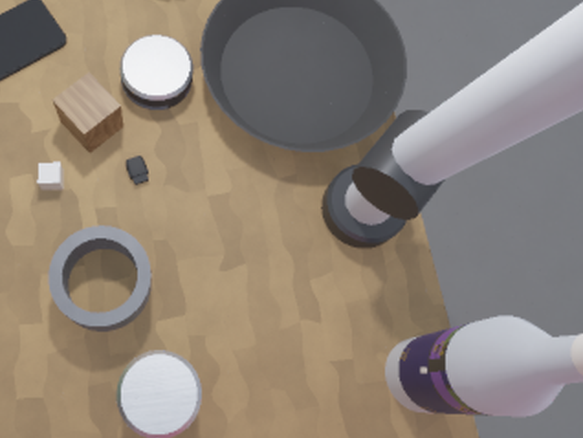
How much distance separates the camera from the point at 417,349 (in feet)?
2.076

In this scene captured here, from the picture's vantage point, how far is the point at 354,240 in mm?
707

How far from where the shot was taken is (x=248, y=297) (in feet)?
2.275

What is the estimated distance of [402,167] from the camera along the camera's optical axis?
566mm

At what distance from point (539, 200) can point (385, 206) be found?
49.00 inches

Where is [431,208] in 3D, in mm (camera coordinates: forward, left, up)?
(1672, -344, 30)

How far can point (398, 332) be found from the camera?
71.6 centimetres

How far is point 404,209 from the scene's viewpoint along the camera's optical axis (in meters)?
0.595

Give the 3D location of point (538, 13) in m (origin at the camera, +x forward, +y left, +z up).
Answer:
(1.901, -0.683, 0.581)

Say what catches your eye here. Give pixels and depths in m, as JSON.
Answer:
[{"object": "pan", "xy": [297, 48], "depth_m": 0.785}, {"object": "can", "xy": [156, 72], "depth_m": 0.707}, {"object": "block", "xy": [88, 112], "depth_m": 0.656}]

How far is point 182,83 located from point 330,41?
0.203 metres

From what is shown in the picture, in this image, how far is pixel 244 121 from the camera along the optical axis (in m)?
0.743

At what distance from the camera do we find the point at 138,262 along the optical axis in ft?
2.074
